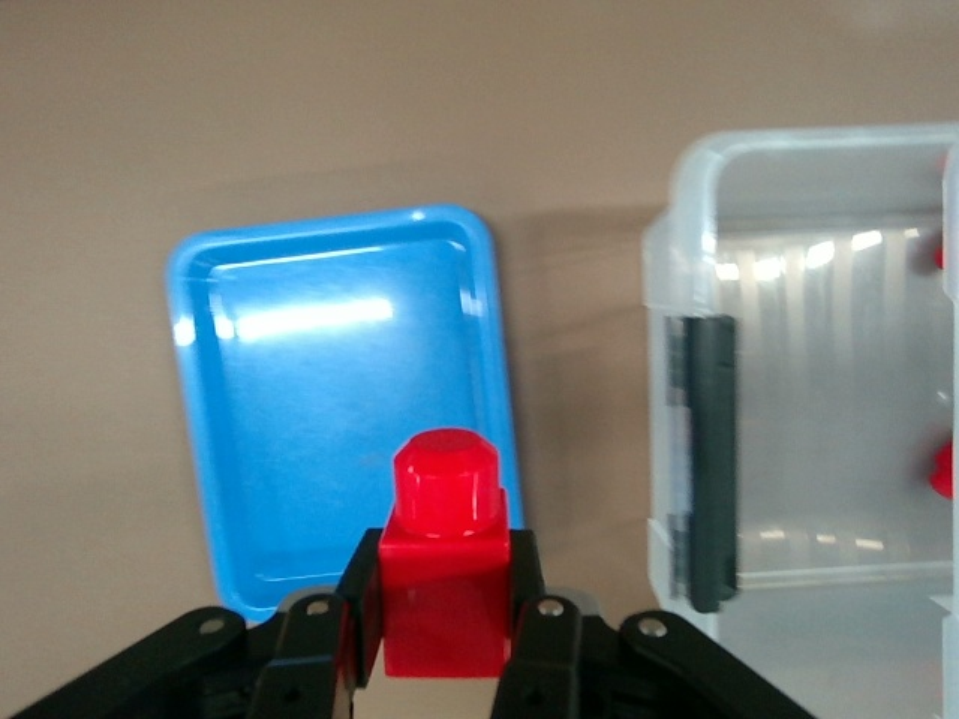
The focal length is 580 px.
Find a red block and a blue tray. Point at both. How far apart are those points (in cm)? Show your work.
Red block: at (444, 545), depth: about 13.4 cm
Blue tray: at (334, 337), depth: about 50.1 cm
Offset across the image: about 13.6 cm
Depth offset = 50.1 - 13.4 = 36.7 cm
Distance = sqrt(offset across the image^2 + depth offset^2) = sqrt(13.6^2 + 36.7^2) = 39.1 cm
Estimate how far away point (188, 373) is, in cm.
47.6
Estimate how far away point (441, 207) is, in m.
0.465
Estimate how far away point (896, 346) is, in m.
0.510
